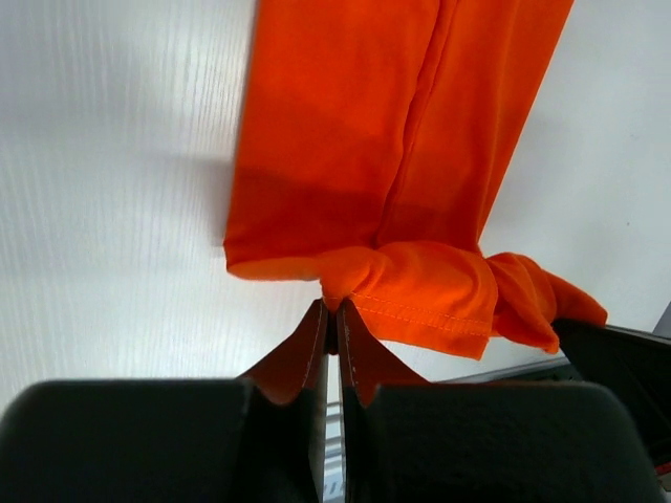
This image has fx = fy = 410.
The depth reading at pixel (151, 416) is 3 cm.
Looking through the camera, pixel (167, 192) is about 22 cm away.
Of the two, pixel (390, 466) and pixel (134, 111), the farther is pixel (134, 111).
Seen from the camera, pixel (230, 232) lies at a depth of 24 cm.
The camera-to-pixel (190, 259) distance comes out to 24 cm.
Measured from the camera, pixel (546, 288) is 24 cm away.
